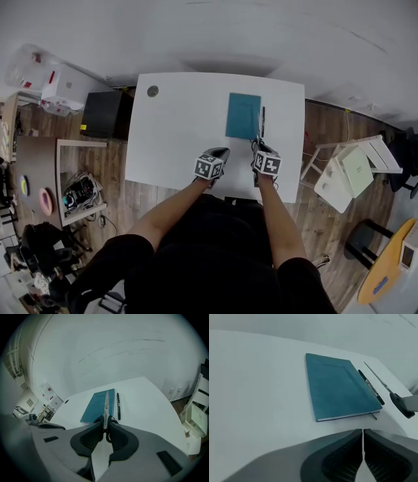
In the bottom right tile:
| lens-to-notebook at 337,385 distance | 24 cm. |
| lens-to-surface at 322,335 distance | 55 cm. |
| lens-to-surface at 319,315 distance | 47 cm. |
